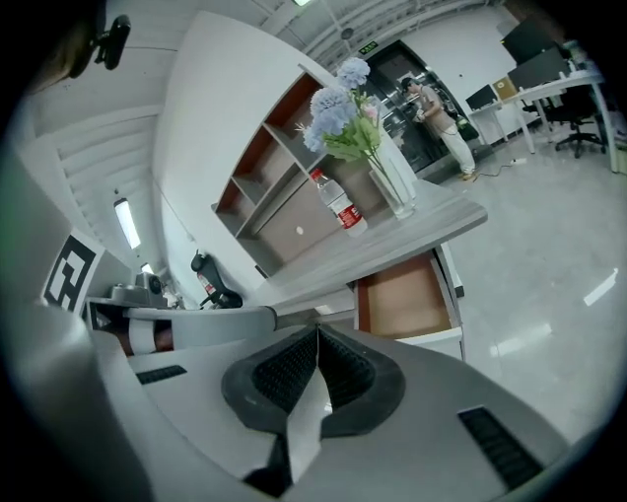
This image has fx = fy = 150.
Which is further into the scene, the spot at pixel <403, 186> or the spot at pixel <243, 278>? Answer: Of the pair the spot at pixel <403, 186> and the spot at pixel <243, 278>, the one farther out is the spot at pixel <243, 278>.
What is the distance between the camera and the spot at pixel <216, 295>? Answer: The distance from the camera to the spot at pixel <216, 295> is 1.32 m.
Which is nearer to the camera, would you say: the spot at pixel <197, 242> or the spot at pixel <226, 230>? Answer: In this photo, of the spot at pixel <197, 242> and the spot at pixel <226, 230>, the one closer to the camera is the spot at pixel <226, 230>.
